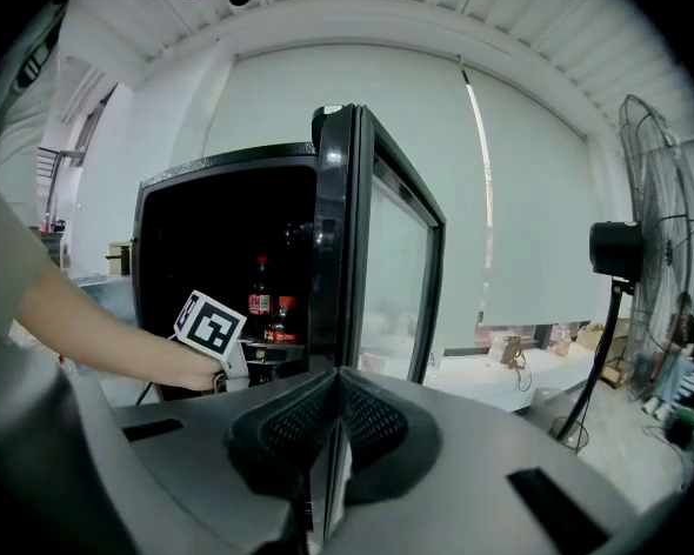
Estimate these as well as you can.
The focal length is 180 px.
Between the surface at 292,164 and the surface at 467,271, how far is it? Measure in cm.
94.2 cm
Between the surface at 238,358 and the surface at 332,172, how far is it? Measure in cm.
25.5 cm
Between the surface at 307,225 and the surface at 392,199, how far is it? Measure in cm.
11.2 cm
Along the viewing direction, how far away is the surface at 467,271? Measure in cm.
81.4 cm
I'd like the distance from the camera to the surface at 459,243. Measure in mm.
799 mm
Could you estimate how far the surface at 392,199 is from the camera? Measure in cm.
21.4 cm
